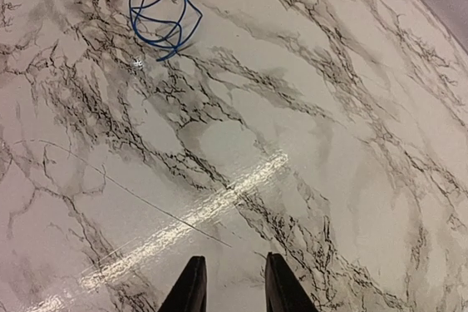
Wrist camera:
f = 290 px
The left/right gap between the gripper fingers and the small blue coil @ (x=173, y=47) measures 6cm to the left.
In my own camera frame, to point at the small blue coil I have to go up.
Only counting the approach direction, the small blue coil is forward of the fingertip plane by 20cm.
